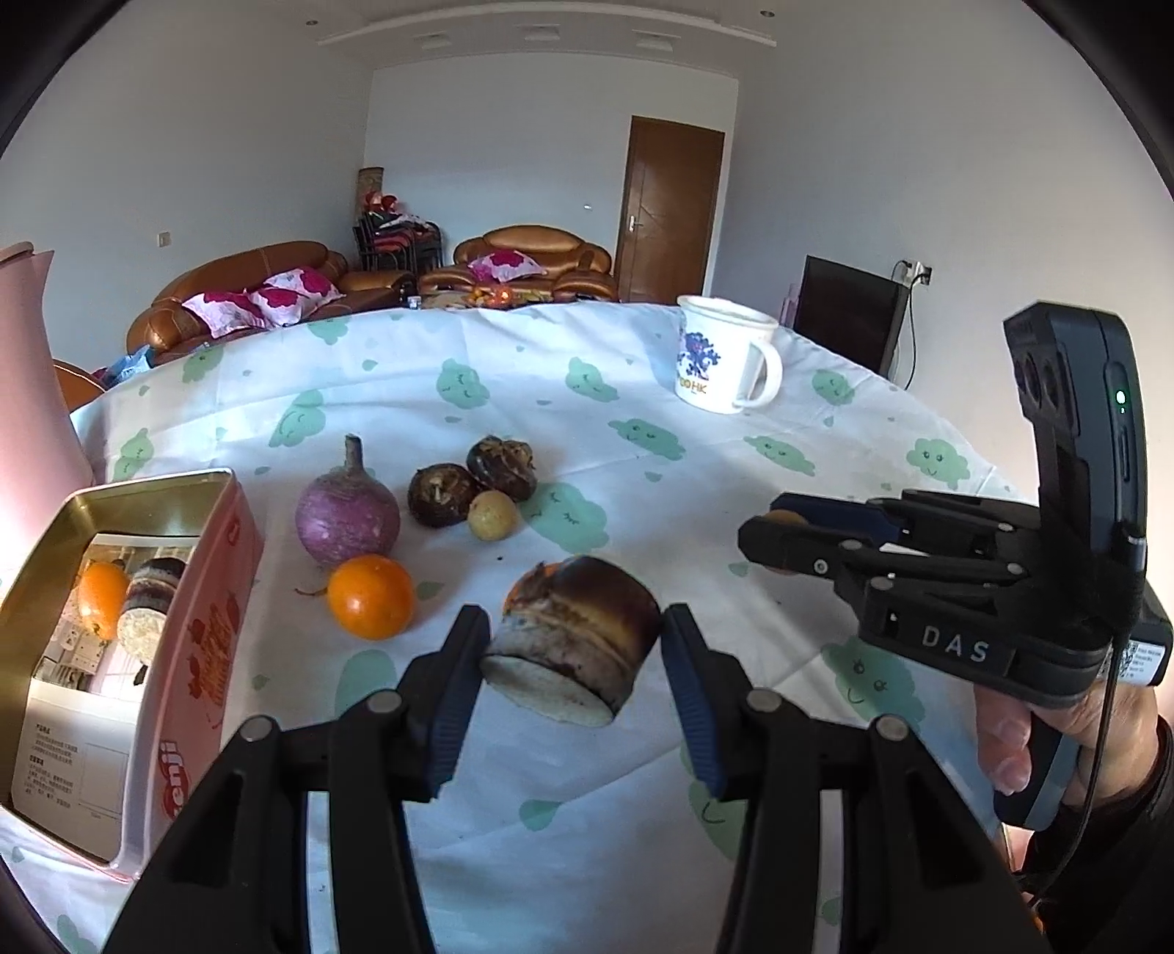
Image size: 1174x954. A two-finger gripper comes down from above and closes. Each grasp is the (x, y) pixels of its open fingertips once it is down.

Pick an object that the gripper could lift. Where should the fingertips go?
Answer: [[310, 619], [448, 603]]

